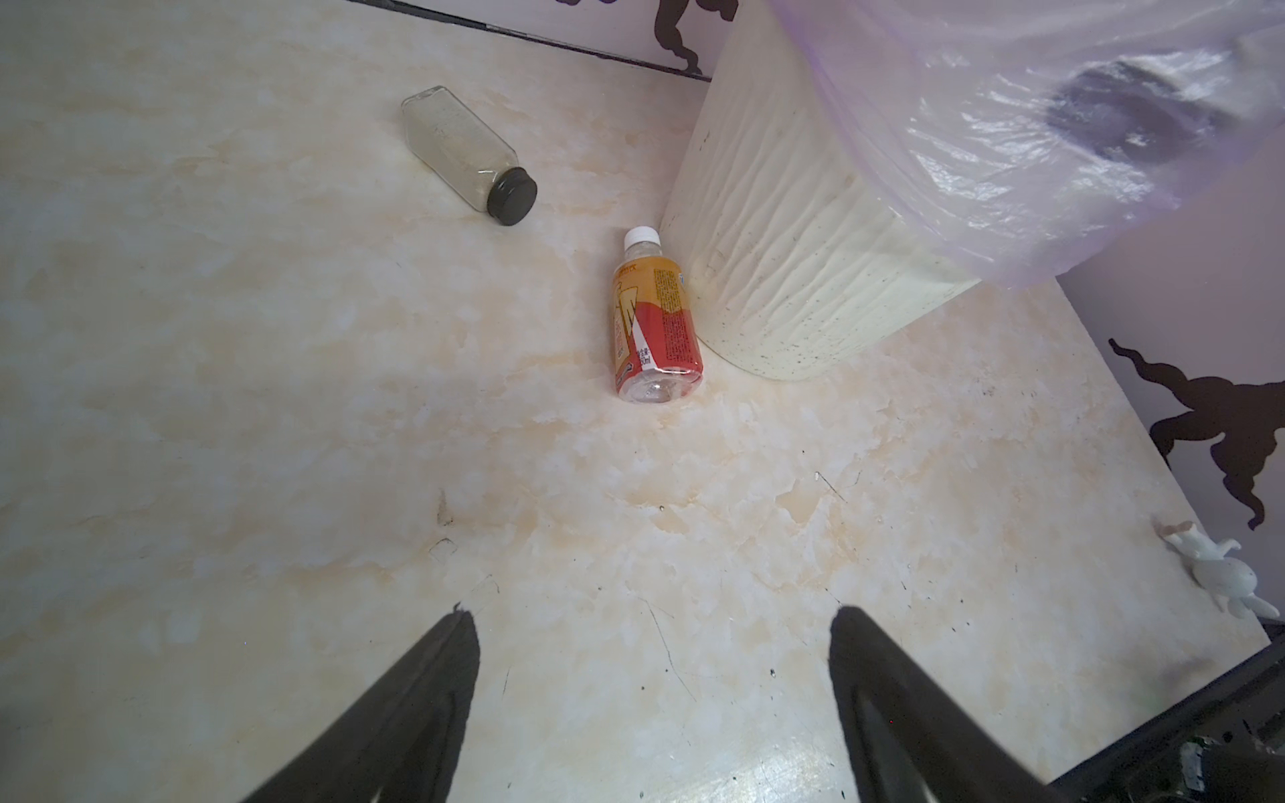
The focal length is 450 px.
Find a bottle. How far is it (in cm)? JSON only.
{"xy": [452, 140], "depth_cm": 33.9}
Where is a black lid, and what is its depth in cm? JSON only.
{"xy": [510, 199], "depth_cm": 34.5}
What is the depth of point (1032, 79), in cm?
16.6
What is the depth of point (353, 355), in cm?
29.0
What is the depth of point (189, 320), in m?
0.268
